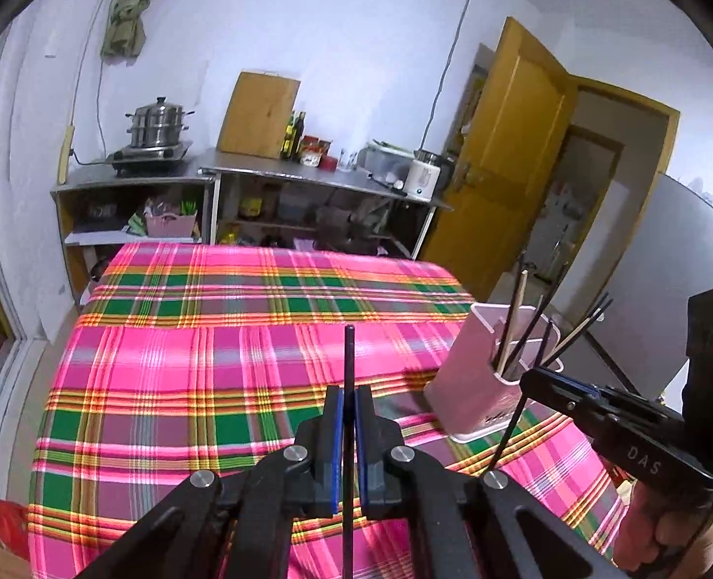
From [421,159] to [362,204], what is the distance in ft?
1.393

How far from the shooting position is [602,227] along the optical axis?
2.154m

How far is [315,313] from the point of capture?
45.2 centimetres

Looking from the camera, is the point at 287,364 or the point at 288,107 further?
the point at 288,107

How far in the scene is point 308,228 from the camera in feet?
5.137

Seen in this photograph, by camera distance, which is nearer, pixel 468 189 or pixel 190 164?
pixel 190 164

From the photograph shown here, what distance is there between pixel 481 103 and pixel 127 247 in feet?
5.283

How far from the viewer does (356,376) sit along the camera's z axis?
0.366 meters

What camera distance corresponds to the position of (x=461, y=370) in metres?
0.324

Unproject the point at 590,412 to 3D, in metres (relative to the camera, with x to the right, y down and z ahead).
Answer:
(0.123, 0.060, 0.111)

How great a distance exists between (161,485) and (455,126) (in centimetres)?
209.5

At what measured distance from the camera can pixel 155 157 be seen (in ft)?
2.867

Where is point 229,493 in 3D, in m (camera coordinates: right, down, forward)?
(-0.032, 0.051, 0.058)

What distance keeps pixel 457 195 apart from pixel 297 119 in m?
0.933

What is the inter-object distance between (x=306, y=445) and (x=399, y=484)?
0.102ft

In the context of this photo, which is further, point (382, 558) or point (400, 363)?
point (400, 363)

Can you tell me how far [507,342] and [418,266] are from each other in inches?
19.54

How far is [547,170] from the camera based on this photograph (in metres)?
1.661

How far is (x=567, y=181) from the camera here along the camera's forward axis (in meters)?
2.954

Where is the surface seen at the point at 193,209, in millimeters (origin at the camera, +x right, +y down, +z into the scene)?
(-652, -336, 1056)

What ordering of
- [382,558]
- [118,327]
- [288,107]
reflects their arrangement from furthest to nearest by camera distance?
[288,107] > [118,327] > [382,558]

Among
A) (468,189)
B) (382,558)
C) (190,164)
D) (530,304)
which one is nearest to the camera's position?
(382,558)

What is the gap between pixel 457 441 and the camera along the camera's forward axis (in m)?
0.316
